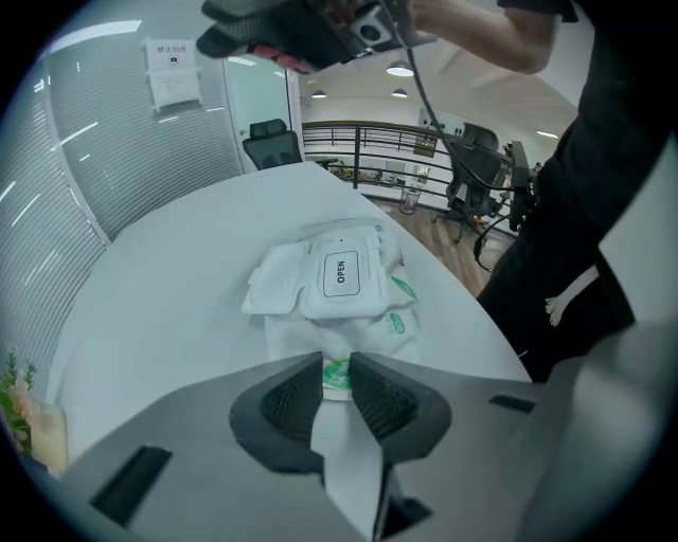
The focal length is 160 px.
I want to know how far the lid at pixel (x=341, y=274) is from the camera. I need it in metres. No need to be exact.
0.13 m or so.
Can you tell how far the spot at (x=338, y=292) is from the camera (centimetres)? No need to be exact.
The camera is 12 cm from the spot at (x=338, y=292).
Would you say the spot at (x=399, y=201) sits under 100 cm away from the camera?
No.
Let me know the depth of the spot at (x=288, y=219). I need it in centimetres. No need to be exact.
Approximately 29 cm.
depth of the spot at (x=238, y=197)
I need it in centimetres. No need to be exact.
Roughly 39 cm.
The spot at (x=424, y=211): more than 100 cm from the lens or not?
Yes.
